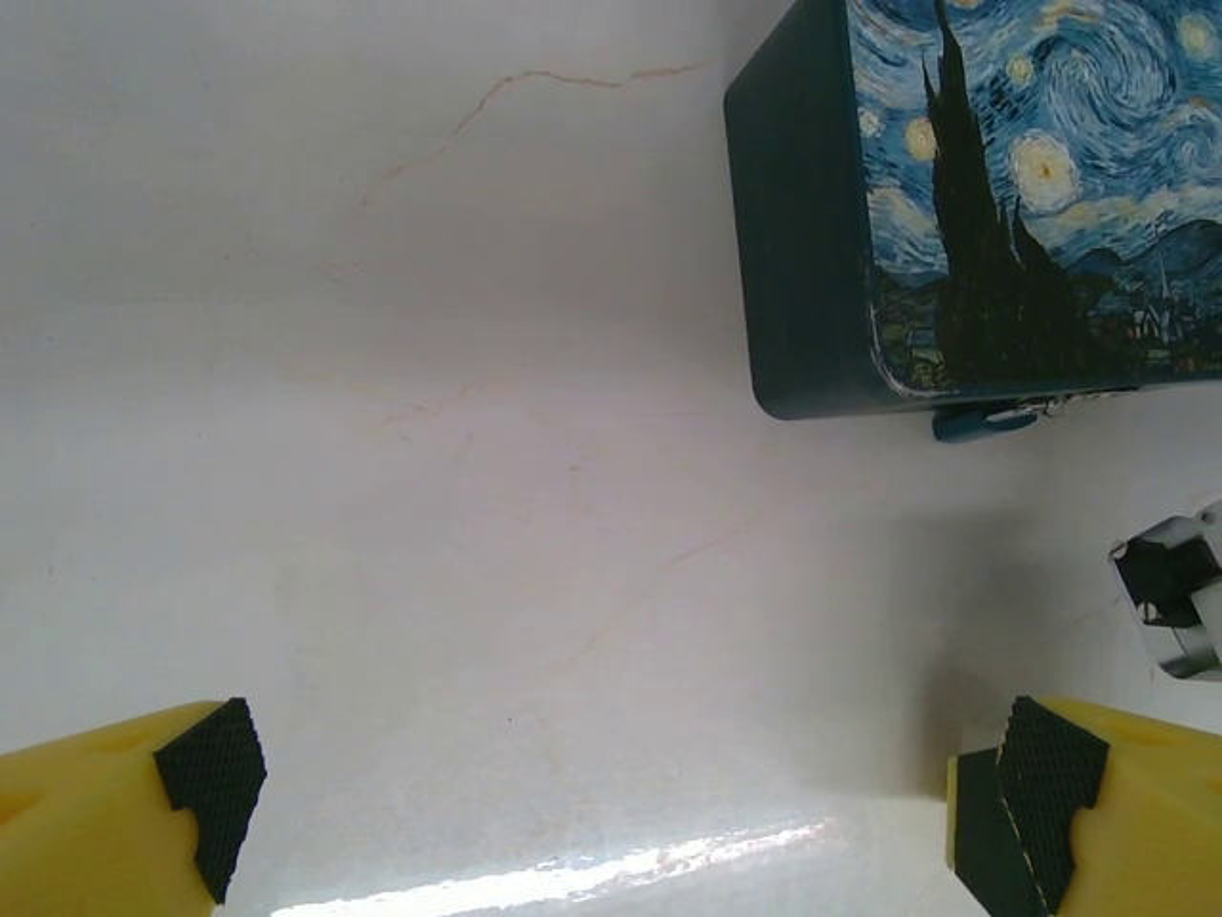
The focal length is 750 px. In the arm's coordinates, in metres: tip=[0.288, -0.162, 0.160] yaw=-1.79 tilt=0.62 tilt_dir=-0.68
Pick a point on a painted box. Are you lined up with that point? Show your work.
Painted box: at (978, 182)
Where the gripper would land, going straight down: (482, 618)
Error right in the picture ≈ 0.122 m
Error up in the picture ≈ 0.117 m
Picture right, in the arm's axes = (cos(yaw), sin(yaw)) = (cos(-1.79), sin(-1.79)) = (-0.217, -0.976)
Picture up, in the arm's axes = (-sin(yaw), cos(yaw)) = (0.976, -0.217)
Move = error right × picture right + error up × picture up = 0.122 × (-0.217, -0.976) + 0.117 × (0.976, -0.217) = (0.088, -0.144) m
Target = tip + move = (0.288, -0.162) + (0.088, -0.144) = (0.376, -0.306) m
Distance to move = √(0.088² + (-0.144)²) = 0.169 m
Lined up (within 0.02 m)? 0.169 ≥ 0.02, so no
